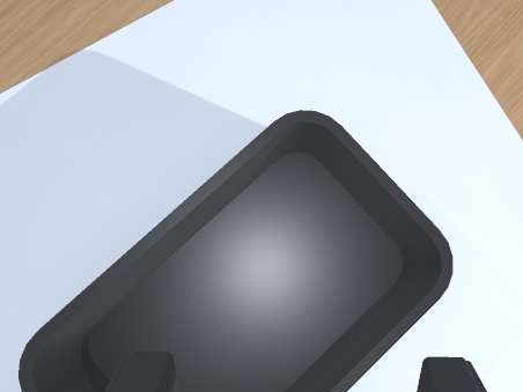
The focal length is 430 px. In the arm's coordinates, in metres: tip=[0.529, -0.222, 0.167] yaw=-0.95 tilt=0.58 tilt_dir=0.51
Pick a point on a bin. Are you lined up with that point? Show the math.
Bin: at (252, 293)
Spot straight below the gripper: (280, 306)
Gap right in the image ≈ -0.016 m
Gap up in the image ≈ 0.007 m
Image right, in the arm's axes = (cos(yaw), sin(yaw)) = (cos(-0.95), sin(-0.95)) = (0.582, -0.813)
Image up, in the arm's axes = (-sin(yaw), cos(yaw)) = (0.813, 0.582)
Move = gap right * image right + gap up * image up = -0.016 * (0.582, -0.813) + 0.007 * (0.813, 0.582) = (-0.004, 0.017) m
New position = tip + move = (0.529, -0.222) + (-0.004, 0.017) = (0.525, -0.205) m
Distance to move = sqrt((-0.004)^2 + 0.017^2) = 0.017 m
Lined up (within 0.02 m)? 0.017 < 0.02, so yes
